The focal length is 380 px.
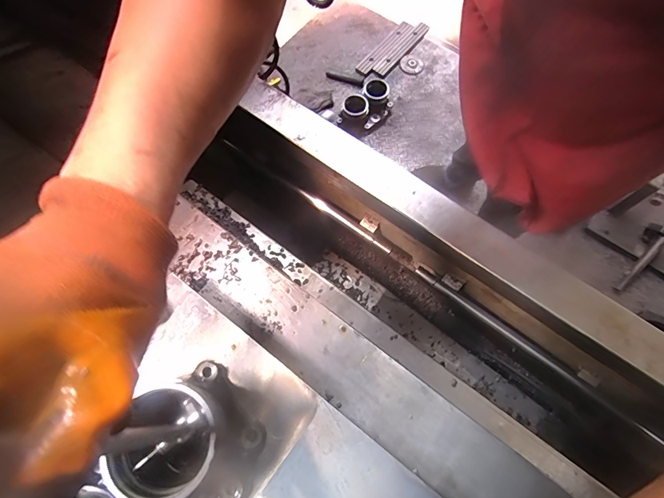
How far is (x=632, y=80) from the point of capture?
1.228 ft

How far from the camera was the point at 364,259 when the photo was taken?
819 millimetres

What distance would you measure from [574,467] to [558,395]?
315 millimetres

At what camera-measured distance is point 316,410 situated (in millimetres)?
365

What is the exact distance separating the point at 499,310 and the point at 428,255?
0.500 ft

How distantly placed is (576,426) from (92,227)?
2.907ft

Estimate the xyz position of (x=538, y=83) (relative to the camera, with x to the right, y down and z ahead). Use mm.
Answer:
(241, -194, 446)

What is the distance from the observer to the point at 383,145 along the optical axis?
1.381m

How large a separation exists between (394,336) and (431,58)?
1.343 meters

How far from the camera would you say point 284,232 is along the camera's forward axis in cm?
87.6

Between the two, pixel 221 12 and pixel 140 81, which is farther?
pixel 221 12

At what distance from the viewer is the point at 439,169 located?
53.35 inches

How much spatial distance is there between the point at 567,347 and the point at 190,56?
64.4 centimetres

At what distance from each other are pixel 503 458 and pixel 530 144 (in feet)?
1.408

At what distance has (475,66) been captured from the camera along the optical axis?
49.7 centimetres

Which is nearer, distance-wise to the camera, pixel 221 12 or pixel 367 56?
pixel 221 12

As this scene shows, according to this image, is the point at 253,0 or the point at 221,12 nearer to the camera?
the point at 221,12

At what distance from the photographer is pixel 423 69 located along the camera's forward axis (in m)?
1.493

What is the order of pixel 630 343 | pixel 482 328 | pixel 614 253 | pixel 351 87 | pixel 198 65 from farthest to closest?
pixel 351 87, pixel 614 253, pixel 482 328, pixel 630 343, pixel 198 65

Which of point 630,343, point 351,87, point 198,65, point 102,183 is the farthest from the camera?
point 351,87

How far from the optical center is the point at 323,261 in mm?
824

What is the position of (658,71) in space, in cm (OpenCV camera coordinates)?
(30.3, -16.5, 35.5)

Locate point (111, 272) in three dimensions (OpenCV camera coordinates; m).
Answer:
(-0.094, 0.010, 0.162)
